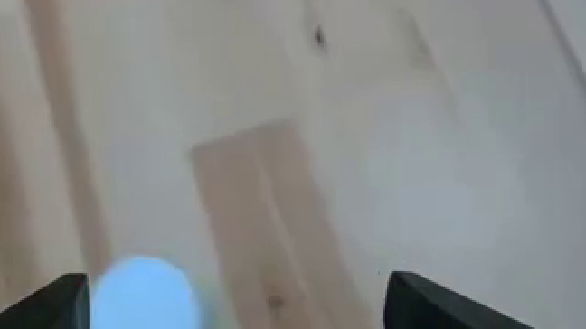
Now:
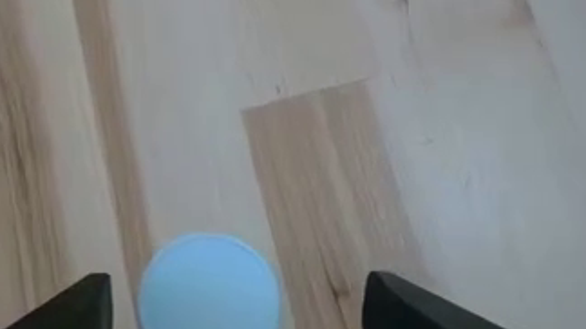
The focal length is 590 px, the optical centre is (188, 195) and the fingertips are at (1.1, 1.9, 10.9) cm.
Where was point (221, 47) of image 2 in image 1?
[168, 93]
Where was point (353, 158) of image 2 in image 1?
[284, 184]
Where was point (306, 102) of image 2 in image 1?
[243, 137]
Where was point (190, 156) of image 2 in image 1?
[144, 188]
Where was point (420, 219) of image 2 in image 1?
[343, 235]
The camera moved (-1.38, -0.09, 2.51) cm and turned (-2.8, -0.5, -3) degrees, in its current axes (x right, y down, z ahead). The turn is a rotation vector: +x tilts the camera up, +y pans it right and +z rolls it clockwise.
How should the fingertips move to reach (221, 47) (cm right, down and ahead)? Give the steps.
In image 1: (168, 93)
Lens distortion: small
With the camera's turn undone = (168, 93) rotated by (2.8, 0.5, 3) degrees = (179, 62)
Shift in x = 179 - 221 = -42 px
Pixels from centre = 179 - 188 = -9 px
Depth = (focal length * move right - pixels from centre * move ahead) / shift = (590 * (-1.38) - (-9) * 2.51) / (-42) = (-814.2 - (-22.59)) / (-42) = -791.61 / (-42) = 18.8 cm
Right of the camera = (x - centre x) * depth / focal length = (221 - 188) * 18.8 / 590 = 1.1 cm
Down from the camera = (y - centre y) * depth / focal length = (47 - 195) * 18.8 / 590 = -4.7 cm
From the fingertips = (right, down, depth) - fingertips = (1.1, -4.7, 18.8) - (1.1, 1.9, 10.9) = (0.0, -6.6, 7.9) cm
Is that point where the fingertips would close? no
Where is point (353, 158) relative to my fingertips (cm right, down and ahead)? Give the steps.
In image 1: (284, 184)
Lens distortion: small
With the camera's turn undone = (284, 184) rotated by (2.8, 0.5, 3) degrees = (291, 160)
Shift in x = 291 - 353 = -62 px
Pixels from centre = 291 - 188 = 103 px
Depth = (focal length * move right - pixels from centre * move ahead) / shift = (590 * (-1.38) - 103 * 2.51) / (-62) = (-814.2 - 258.53) / (-62) = -1072.73 / (-62) = 17.3 cm
Right of the camera = (x - centre x) * depth / focal length = (353 - 188) * 17.3 / 590 = 4.8 cm
Down from the camera = (y - centre y) * depth / focal length = (158 - 195) * 17.3 / 590 = -1.1 cm
From the fingertips = (right, down, depth) - fingertips = (4.8, -1.1, 17.3) - (1.1, 1.9, 10.9) = (3.7, -3.0, 6.4) cm
Is that point where the fingertips would close? no
